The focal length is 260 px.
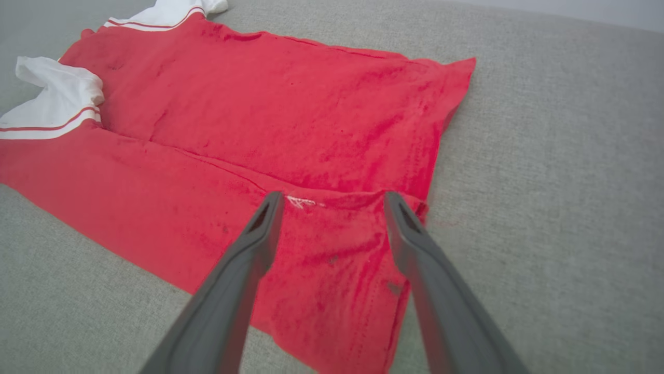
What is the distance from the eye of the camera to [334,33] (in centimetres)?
25.4

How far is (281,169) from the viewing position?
0.184 meters

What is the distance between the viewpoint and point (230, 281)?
0.068 meters

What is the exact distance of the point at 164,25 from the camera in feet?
0.992

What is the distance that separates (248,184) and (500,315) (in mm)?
170

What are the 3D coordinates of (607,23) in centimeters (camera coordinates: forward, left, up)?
(22.9, -27.2, 15.6)

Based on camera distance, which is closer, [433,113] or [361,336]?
[361,336]

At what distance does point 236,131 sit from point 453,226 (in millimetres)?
175

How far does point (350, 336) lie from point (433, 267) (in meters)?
0.084

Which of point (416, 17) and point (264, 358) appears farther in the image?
point (416, 17)

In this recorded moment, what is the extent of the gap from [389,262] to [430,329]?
3.06 inches

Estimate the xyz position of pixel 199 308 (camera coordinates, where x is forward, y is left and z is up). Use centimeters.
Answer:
(6.1, 3.2, -3.1)

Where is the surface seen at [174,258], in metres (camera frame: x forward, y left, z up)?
(0.168, 0.105, -0.051)

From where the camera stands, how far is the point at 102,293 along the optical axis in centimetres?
17.3

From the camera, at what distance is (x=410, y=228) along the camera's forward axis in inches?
3.41

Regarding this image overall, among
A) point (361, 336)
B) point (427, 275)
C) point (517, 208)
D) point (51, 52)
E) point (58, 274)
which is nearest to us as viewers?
point (427, 275)

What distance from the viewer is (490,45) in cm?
22.0

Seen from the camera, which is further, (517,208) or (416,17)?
(416,17)

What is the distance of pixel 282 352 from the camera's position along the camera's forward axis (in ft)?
0.465

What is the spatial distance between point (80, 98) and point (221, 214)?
0.204 metres

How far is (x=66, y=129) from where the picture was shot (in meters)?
0.228

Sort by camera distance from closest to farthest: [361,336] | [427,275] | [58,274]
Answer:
[427,275] < [361,336] < [58,274]

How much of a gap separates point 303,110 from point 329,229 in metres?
0.102
